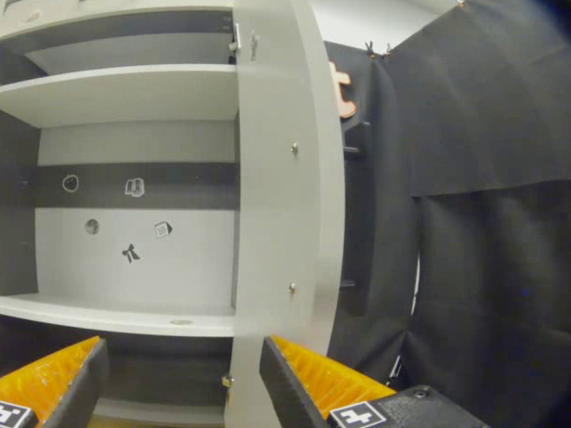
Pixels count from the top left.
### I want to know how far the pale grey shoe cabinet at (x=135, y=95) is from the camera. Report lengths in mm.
449 mm

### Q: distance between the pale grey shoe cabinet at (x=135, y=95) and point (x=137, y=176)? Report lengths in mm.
231 mm

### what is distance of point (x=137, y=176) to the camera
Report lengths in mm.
606 mm

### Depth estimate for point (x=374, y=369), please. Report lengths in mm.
1127 mm

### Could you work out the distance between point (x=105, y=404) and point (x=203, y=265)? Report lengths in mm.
424 mm

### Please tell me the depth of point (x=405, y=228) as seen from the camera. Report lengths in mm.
1106 mm

